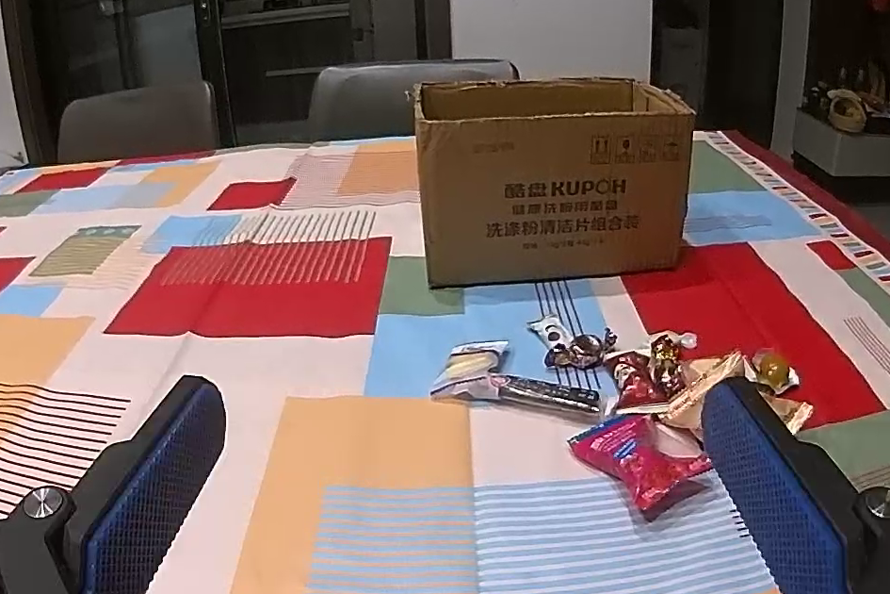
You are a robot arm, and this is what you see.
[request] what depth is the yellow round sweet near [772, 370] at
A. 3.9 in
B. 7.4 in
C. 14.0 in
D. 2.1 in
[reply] C.
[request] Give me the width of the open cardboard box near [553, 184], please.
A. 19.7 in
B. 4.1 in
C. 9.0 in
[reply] C.
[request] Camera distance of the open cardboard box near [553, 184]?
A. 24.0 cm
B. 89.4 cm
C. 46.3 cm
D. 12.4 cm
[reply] C.
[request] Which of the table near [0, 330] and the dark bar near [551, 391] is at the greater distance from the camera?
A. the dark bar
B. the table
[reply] B.
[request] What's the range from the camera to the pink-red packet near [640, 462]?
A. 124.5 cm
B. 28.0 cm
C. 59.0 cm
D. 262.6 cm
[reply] B.
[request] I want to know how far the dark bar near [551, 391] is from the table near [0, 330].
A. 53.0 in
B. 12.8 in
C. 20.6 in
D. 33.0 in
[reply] C.
